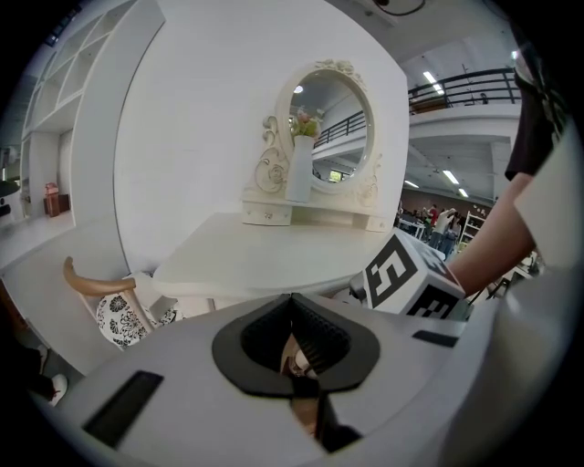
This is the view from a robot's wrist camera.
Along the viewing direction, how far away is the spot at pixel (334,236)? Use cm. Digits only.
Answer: 46.9
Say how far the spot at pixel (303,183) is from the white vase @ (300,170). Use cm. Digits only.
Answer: 5.0
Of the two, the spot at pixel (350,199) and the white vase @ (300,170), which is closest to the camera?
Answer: white vase @ (300,170)
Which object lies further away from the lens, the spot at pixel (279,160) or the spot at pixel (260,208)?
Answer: spot at pixel (279,160)
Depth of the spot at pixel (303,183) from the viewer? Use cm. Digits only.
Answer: 48.5
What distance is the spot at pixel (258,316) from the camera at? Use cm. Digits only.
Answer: 7.1
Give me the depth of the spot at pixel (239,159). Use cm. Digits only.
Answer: 50.0
